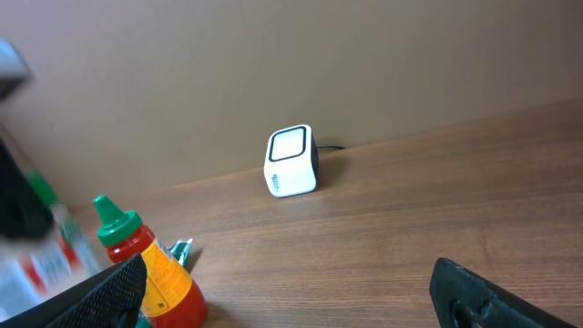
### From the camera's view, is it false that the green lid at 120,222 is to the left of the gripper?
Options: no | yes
no

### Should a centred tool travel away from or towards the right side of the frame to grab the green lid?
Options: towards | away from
away from

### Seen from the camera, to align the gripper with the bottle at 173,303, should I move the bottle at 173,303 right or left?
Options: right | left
right

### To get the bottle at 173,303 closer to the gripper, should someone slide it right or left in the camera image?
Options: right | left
right

